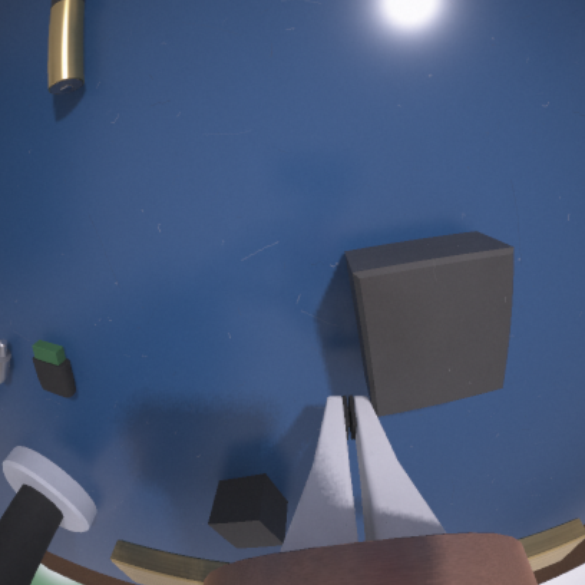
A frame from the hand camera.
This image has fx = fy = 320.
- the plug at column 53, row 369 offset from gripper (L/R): Left: 13 cm.
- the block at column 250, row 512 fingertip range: 8 cm.
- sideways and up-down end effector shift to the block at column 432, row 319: Right: 2 cm, up: 3 cm.
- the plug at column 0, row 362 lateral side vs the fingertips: Left.
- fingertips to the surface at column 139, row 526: 22 cm.
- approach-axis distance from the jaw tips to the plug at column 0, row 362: 1 cm.
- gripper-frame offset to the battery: Left: 9 cm, up: 12 cm, forward: 1 cm.
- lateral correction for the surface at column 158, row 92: Left.
